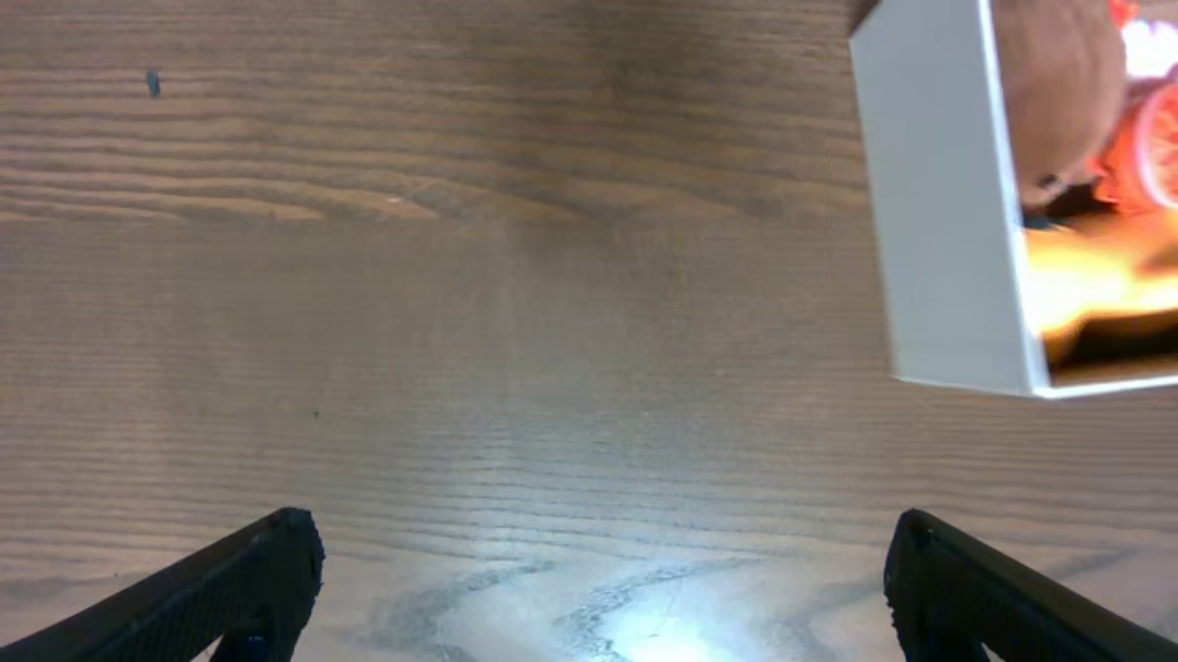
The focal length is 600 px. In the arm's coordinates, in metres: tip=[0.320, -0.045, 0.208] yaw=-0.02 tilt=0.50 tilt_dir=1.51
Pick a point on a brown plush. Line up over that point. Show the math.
Brown plush: pixel (1057, 35)
Where the gripper would land: (580, 414)
Offset right in the picture ≈ 0.192 m
Offset up in the picture ≈ 0.162 m
Picture right, in the arm's axes = (cos(yaw), sin(yaw)) = (cos(-0.02), sin(-0.02)) = (1.000, -0.020)
Picture up, in the arm's axes = (-sin(yaw), cos(yaw)) = (0.020, 1.000)
Move = offset right · picture right + offset up · picture up = 0.192 · (1.000, -0.020) + 0.162 · (0.020, 1.000) = (0.195, 0.158) m
Goal = tip + move = (0.320, -0.045) + (0.195, 0.158) = (0.515, 0.113) m
Distance to move = √(0.195² + 0.158²) = 0.251 m
Lined up to begin with (within 0.02 m)? 0.251 ≥ 0.02, so no
